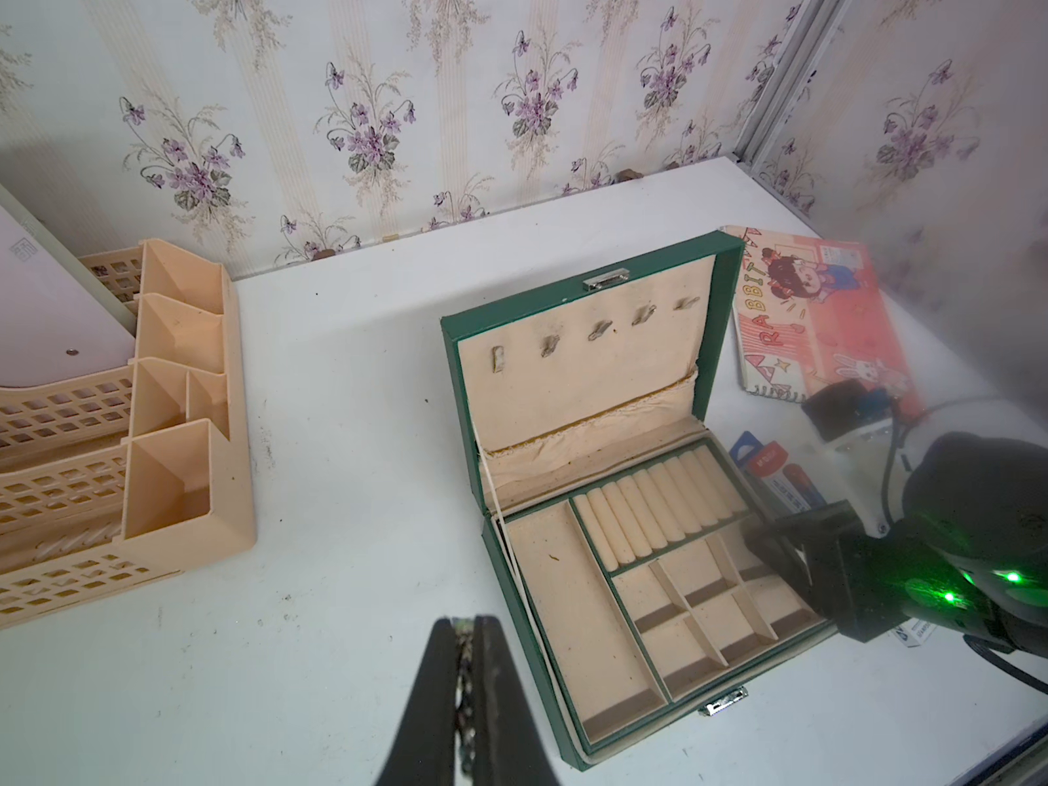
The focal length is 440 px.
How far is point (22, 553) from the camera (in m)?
0.40
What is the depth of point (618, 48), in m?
0.59
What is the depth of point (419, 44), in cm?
49.5
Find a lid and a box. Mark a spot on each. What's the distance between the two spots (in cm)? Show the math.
Lid: pixel (583, 361), depth ≈ 35.0 cm
Box: pixel (653, 615), depth ≈ 34.7 cm
Gap in the image plane ≈ 19.5 cm
Depth gap = 35.0 - 34.7 = 0.3 cm
Total distance = √(gap in the image plane² + depth gap²) = √(19.5² + 0.3²) = 19.5 cm
